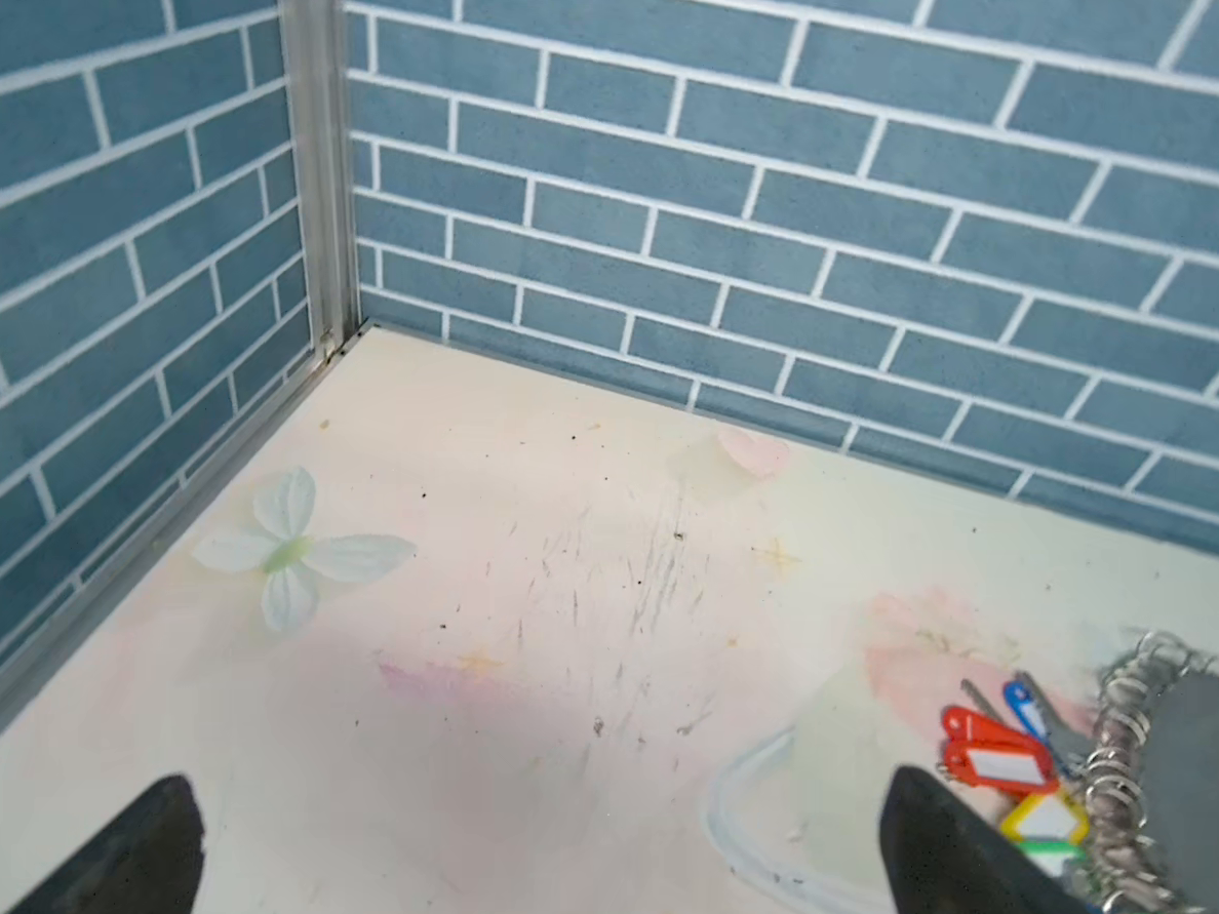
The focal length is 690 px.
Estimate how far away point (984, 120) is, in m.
0.403
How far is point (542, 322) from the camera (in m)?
0.568
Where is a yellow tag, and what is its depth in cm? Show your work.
Position in the image: (1049, 817)
Edge pixels: (1008, 813), (1085, 818)
Apparent span = sqrt((1085 - 1008)**2 + (818 - 813)**2) = 77 px
True span ~ 3.7 cm
Distance = focal length * true span / apparent span = 690 * 3.7 / 77 = 33.2 cm
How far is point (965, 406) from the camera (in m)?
0.499
